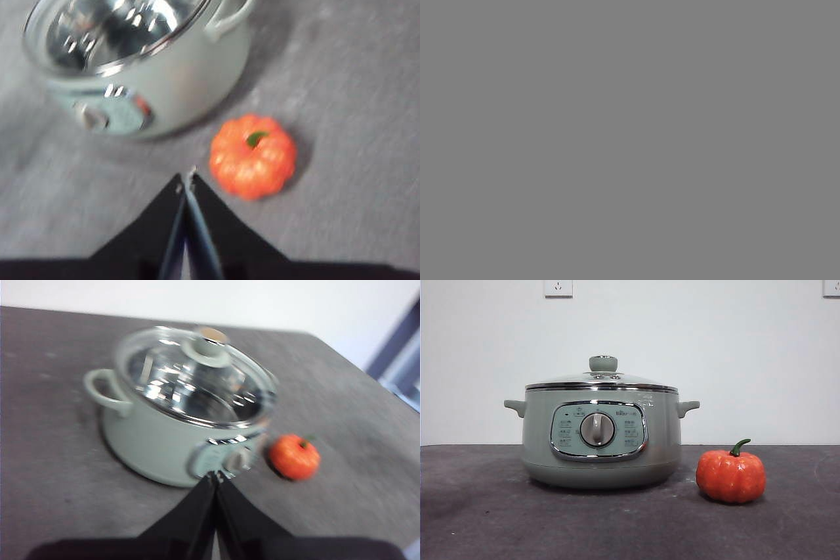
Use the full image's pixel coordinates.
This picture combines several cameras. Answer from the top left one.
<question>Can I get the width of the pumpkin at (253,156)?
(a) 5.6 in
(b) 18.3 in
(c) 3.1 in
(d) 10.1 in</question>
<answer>(c)</answer>
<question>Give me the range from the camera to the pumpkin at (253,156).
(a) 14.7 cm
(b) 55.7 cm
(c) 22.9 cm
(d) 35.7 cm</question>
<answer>(d)</answer>
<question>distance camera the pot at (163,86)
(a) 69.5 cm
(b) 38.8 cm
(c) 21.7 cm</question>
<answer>(b)</answer>
